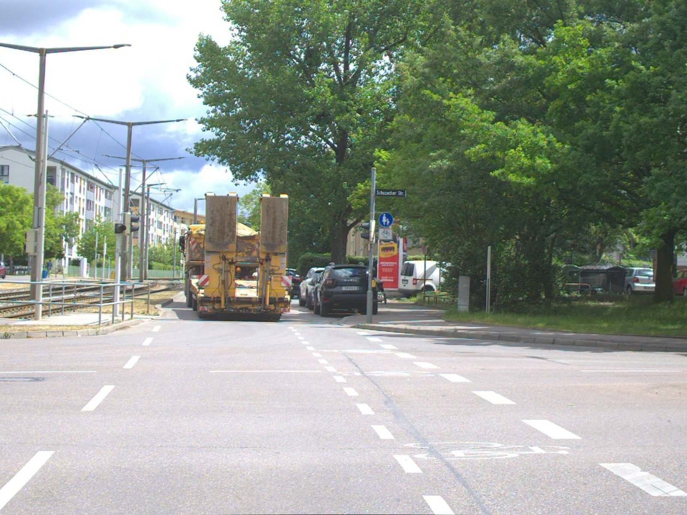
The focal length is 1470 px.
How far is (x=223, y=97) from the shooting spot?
3055 inches

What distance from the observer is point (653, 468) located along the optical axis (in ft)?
35.4

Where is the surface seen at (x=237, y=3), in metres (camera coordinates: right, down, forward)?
(-5.62, -13.46, 78.21)

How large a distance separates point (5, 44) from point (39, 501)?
4969 cm

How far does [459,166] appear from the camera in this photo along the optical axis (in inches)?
1583

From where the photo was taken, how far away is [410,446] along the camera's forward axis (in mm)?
11890

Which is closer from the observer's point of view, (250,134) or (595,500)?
(595,500)

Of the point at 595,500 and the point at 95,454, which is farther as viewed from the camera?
the point at 95,454

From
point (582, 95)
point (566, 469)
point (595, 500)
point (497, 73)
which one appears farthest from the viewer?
point (497, 73)

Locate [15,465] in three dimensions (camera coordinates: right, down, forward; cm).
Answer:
(-233, 146, 1042)

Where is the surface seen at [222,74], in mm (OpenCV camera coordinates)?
(-6551, -9880, 79703)

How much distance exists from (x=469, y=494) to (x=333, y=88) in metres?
66.4

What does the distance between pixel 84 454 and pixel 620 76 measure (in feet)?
98.6

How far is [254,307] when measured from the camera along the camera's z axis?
40.1 meters

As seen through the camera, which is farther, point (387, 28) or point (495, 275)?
point (387, 28)

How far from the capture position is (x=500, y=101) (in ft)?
156

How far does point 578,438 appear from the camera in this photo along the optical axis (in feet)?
40.9

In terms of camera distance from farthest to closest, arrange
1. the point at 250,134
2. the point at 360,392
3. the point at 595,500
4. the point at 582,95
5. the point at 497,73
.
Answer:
the point at 250,134, the point at 497,73, the point at 582,95, the point at 360,392, the point at 595,500

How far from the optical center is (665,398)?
1628 cm

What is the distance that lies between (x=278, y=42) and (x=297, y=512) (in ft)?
225

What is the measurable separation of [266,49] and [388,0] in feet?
23.4

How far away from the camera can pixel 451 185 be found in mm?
44298

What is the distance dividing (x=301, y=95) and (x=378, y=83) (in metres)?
4.09
